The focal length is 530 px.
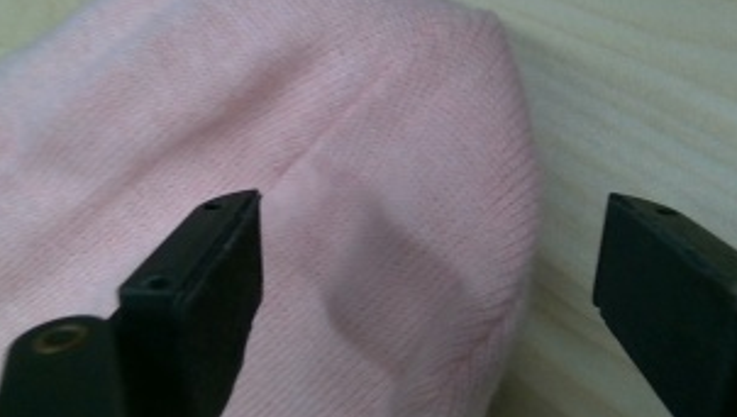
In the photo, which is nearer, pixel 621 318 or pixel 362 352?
pixel 621 318

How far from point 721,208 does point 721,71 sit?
0.119 feet

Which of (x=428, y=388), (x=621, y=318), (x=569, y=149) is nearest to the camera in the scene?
(x=621, y=318)

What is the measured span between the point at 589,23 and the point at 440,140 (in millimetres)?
61

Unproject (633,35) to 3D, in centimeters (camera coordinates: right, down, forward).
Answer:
(7.3, -4.8, 14.2)

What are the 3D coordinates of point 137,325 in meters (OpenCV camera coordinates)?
(-0.028, 0.014, 0.066)

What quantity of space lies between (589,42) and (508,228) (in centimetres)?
6.4

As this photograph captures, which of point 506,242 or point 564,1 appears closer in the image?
point 506,242

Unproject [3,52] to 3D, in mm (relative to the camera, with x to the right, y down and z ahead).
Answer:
(-136, -59, 197)

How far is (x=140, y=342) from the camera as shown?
0.067 meters

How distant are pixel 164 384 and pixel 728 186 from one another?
5.31 inches

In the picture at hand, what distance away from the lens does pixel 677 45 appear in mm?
139

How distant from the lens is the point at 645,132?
138mm

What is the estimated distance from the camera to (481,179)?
12.2 cm

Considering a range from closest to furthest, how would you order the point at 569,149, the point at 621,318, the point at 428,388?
the point at 621,318 < the point at 428,388 < the point at 569,149

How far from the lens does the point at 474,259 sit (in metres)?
0.120

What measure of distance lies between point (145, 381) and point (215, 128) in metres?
0.086

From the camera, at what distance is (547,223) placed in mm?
141

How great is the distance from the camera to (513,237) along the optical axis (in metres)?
0.120

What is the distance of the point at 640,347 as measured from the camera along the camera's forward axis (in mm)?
85

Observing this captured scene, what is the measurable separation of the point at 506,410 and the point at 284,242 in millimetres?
72

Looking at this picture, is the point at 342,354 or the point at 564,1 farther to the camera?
the point at 564,1

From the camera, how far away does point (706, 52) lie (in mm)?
137
